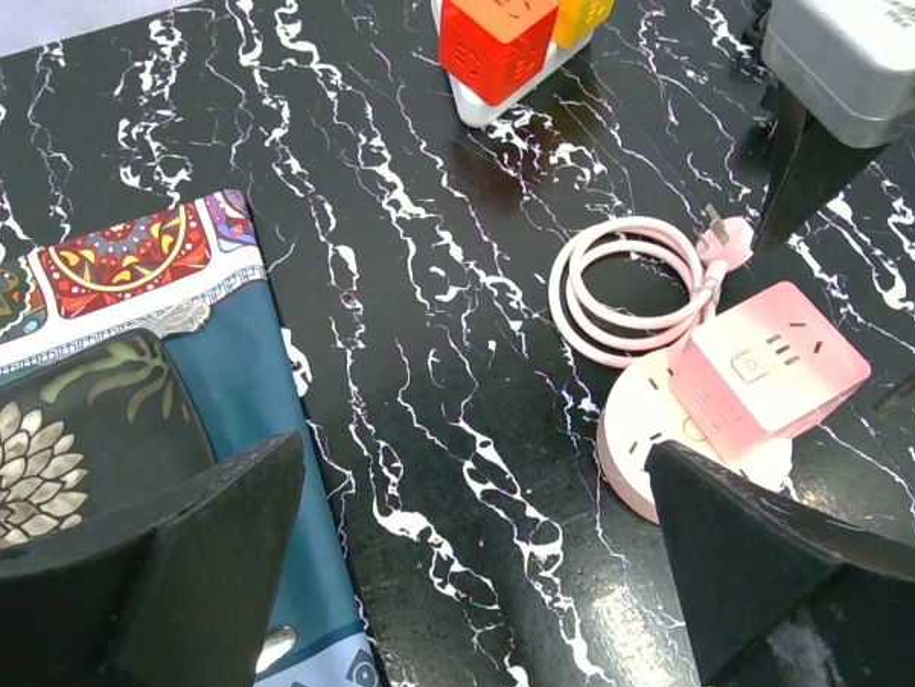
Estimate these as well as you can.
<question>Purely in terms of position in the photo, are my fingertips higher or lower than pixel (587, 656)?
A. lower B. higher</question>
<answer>B</answer>
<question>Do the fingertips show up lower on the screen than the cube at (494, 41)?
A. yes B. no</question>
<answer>A</answer>
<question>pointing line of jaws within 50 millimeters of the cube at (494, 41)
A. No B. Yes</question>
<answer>B</answer>
